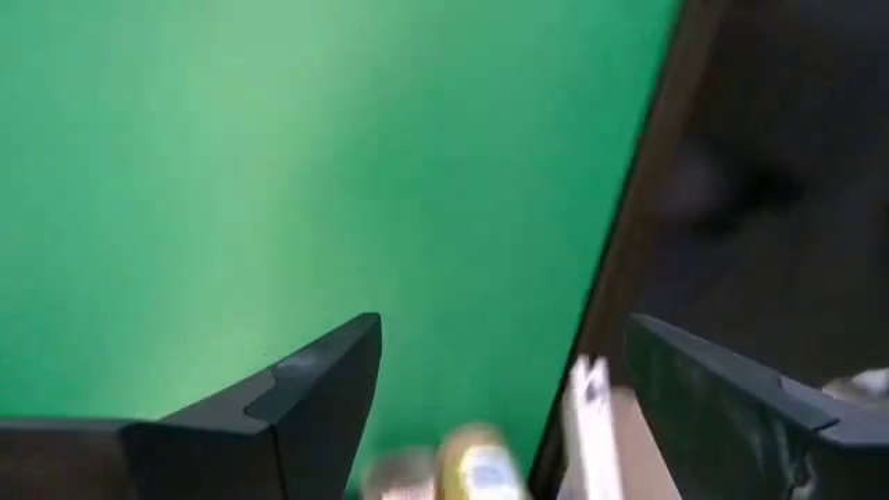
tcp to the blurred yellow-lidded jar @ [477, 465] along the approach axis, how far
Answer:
91 millimeters
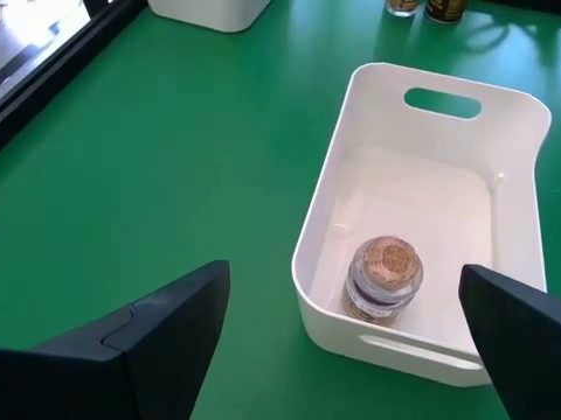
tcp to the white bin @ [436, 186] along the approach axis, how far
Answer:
208 millimeters
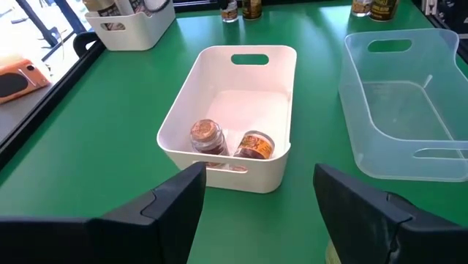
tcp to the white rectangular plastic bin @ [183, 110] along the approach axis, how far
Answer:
189 millimeters
